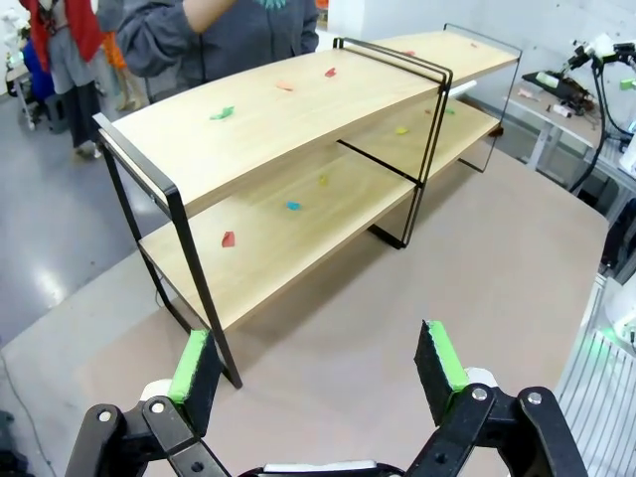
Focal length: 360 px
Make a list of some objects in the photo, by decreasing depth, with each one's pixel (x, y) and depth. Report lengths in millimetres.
1. wooden shelf: [462, 128]; 736 mm
2. red paper scrap: [229, 240]; 476 mm
3. wooden shelf: [252, 244]; 474 mm
4. wooden shelf: [210, 139]; 317 mm

